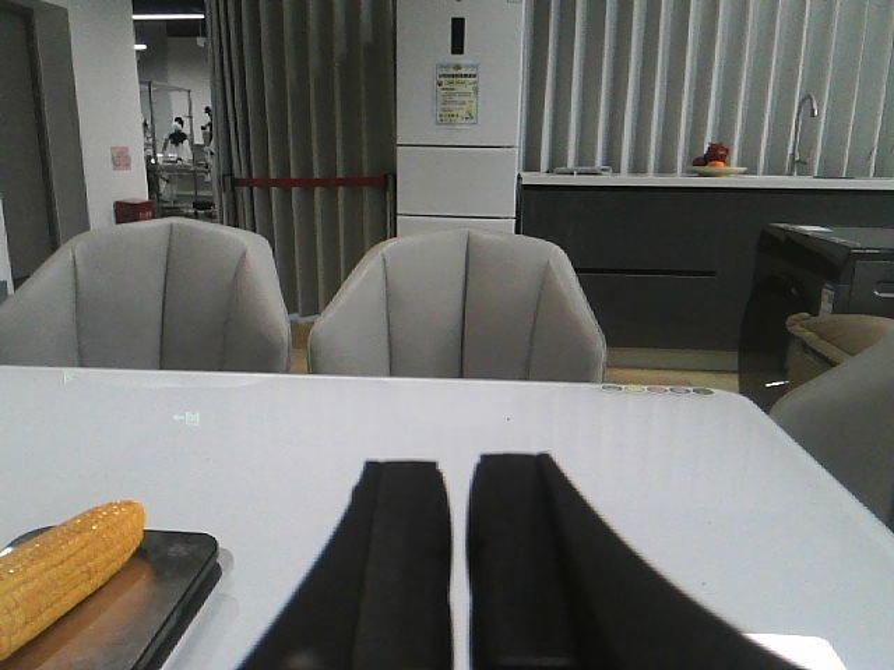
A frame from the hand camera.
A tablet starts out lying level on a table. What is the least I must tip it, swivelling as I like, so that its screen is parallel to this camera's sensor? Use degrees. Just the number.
75
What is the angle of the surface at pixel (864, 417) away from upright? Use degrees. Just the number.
10
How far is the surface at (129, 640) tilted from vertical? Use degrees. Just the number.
88
